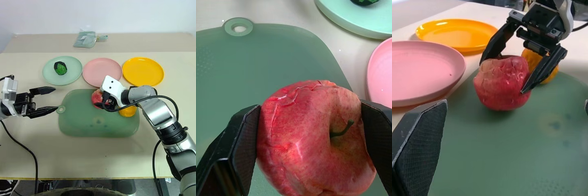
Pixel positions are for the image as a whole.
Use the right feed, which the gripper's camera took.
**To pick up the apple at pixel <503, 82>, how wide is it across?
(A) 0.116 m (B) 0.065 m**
B

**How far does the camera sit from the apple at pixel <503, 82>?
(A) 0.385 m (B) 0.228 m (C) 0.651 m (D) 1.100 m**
B

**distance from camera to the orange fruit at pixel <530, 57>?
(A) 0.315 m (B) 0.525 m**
A

